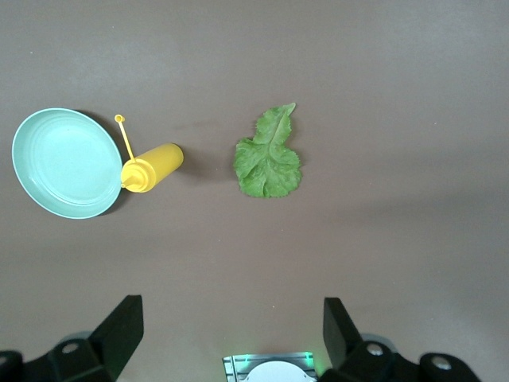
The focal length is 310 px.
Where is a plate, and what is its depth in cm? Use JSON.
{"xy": [66, 157], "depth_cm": 55.1}
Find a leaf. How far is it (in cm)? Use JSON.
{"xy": [266, 166], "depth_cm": 53.1}
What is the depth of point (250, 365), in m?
0.677
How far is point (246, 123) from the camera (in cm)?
52.1
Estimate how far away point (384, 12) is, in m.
0.458
